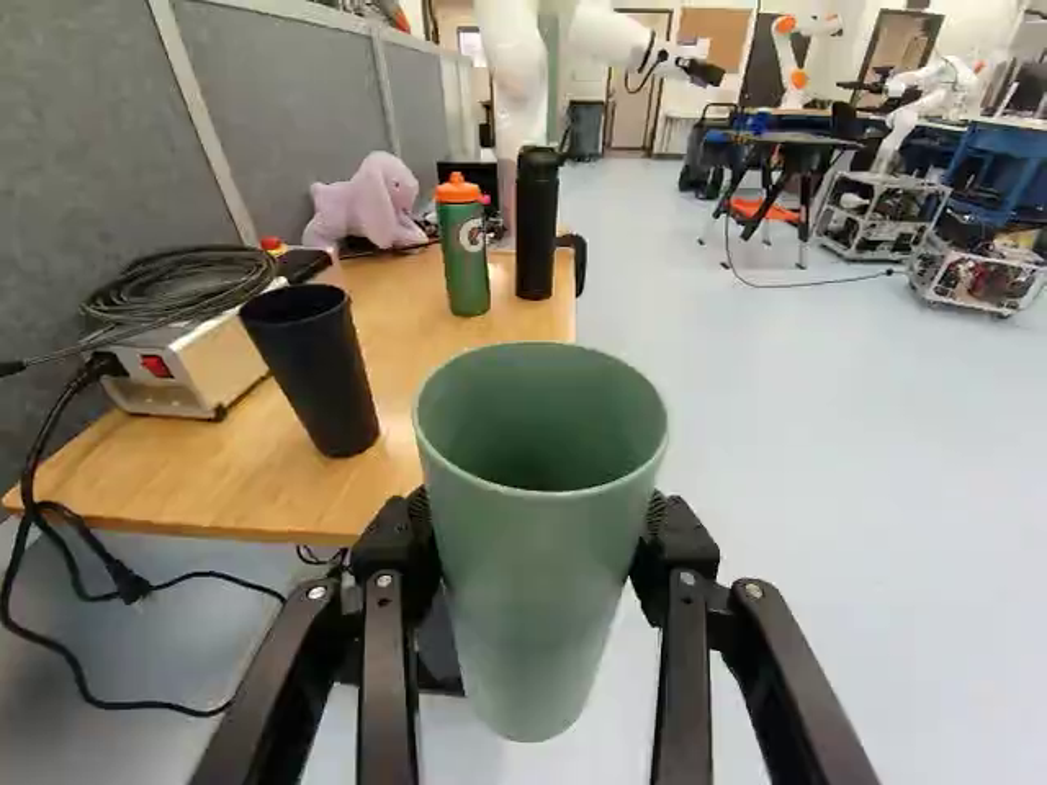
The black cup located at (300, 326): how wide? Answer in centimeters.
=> Around 8 cm, I'd say.
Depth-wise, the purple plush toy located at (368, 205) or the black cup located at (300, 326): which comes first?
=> Going with the black cup.
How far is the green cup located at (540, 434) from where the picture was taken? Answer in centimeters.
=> 17 cm.
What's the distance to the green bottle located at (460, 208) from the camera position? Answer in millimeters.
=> The depth is 595 mm.
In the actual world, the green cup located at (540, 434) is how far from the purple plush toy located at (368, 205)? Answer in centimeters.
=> ~90 cm
